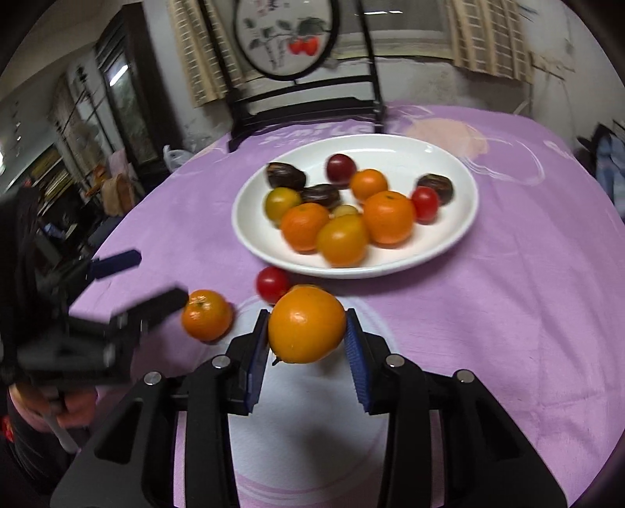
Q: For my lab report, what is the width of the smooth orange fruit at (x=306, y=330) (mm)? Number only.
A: 35
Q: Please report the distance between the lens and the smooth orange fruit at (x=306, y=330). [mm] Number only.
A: 96
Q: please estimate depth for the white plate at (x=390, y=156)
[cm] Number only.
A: 28.9
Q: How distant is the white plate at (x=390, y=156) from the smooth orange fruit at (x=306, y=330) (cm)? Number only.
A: 27.5
